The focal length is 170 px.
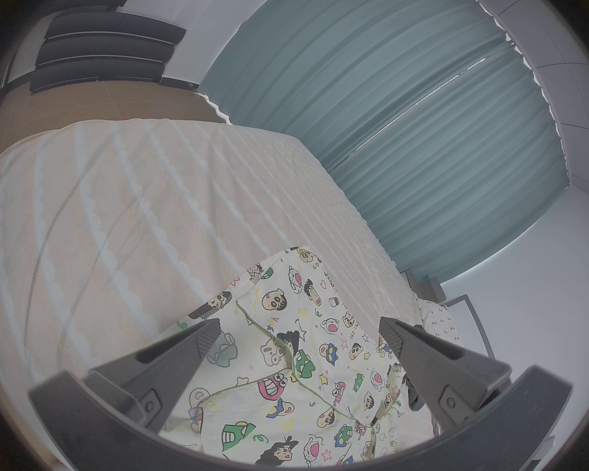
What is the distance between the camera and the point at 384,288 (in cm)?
71.8

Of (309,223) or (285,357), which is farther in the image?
(309,223)

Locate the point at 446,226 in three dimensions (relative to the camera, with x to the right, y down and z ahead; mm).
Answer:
(1381, -82, 1206)

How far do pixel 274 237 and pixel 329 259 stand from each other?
0.208 metres

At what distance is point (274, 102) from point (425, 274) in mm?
2248

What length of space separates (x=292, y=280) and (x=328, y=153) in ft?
4.137

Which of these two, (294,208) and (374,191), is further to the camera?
(374,191)

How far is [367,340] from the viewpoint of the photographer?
0.389 m

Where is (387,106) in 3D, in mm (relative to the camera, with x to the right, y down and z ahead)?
(697, -977, 980)

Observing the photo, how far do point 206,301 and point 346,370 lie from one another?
1.043 feet

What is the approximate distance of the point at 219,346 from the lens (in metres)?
0.176

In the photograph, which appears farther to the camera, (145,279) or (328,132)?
(328,132)

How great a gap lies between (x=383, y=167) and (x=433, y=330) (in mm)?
1306

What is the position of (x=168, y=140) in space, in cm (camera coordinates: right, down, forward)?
(-27.4, -20.7, 28.7)

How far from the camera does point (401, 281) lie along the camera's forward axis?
110.1 cm

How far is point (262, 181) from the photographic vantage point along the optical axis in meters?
0.466

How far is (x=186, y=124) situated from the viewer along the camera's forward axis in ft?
1.165

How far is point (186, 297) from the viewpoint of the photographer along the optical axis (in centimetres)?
18.6

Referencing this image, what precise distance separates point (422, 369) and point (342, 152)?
144.9 centimetres

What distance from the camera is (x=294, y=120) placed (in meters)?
1.268

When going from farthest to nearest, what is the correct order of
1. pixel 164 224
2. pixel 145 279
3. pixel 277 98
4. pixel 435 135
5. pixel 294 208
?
pixel 277 98, pixel 435 135, pixel 294 208, pixel 164 224, pixel 145 279

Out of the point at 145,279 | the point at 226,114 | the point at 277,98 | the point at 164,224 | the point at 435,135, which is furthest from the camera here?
the point at 226,114

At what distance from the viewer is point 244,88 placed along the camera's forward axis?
1.244 metres
